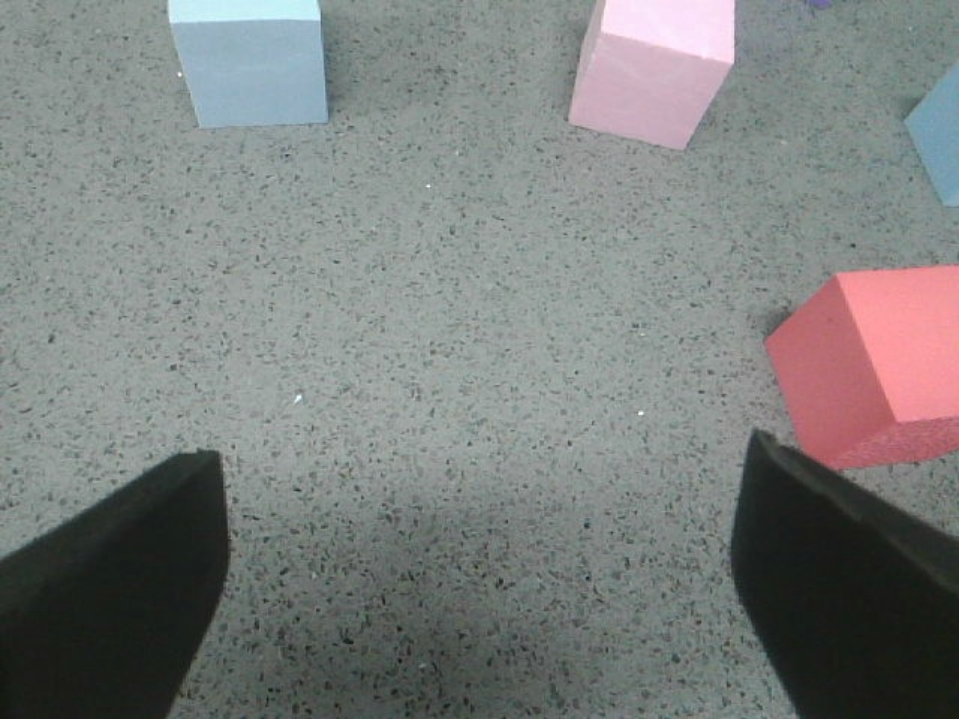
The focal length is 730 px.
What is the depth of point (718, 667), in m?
0.268
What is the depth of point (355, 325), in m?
0.312
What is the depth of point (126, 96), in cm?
35.3
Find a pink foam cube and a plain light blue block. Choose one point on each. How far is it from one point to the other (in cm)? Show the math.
Pink foam cube: pixel (863, 358), depth ≈ 27.3 cm
Plain light blue block: pixel (250, 53), depth ≈ 31.8 cm
Difference across the image ≈ 27.2 cm
Depth difference = 31.8 - 27.3 = 4.5 cm
Distance = √(difference across the image² + depth difference²) = √(27.2² + 4.5²) = 27.6 cm
